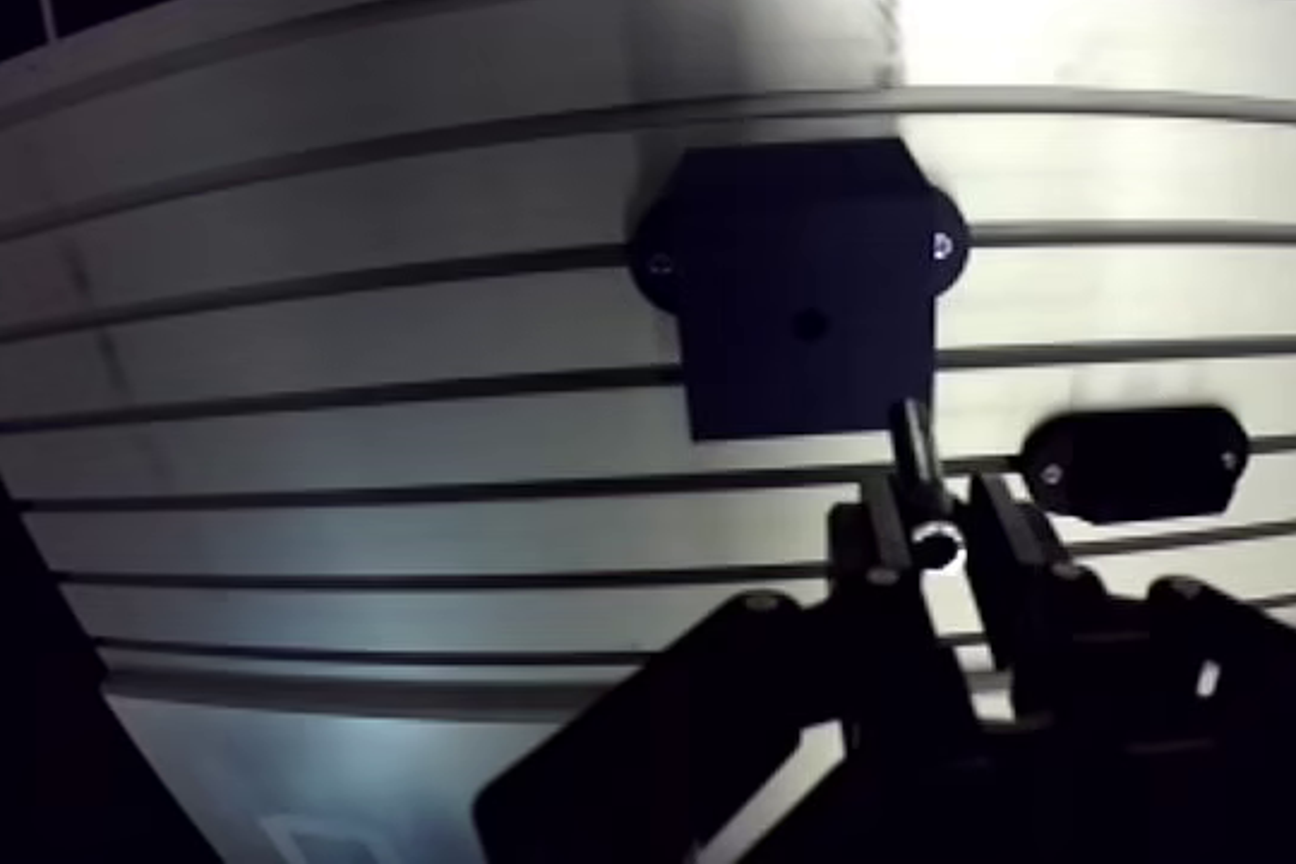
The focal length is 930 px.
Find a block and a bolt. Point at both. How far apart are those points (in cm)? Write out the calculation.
Block: at (802, 286), depth ≈ 25.6 cm
Bolt: at (915, 454), depth ≈ 18.8 cm
Difference in the image plane ≈ 4.9 cm
Depth difference = 25.6 - 18.8 = 6.8 cm
Total distance = √(difference in the image plane² + depth difference²) = √(4.9² + 6.8²) = 8.4 cm
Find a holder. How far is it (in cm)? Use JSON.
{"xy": [1131, 462], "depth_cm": 35.1}
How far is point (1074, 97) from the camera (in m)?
0.299
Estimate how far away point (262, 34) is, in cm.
27.8
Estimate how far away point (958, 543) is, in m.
0.165
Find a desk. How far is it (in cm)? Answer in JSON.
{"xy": [358, 418], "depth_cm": 35.8}
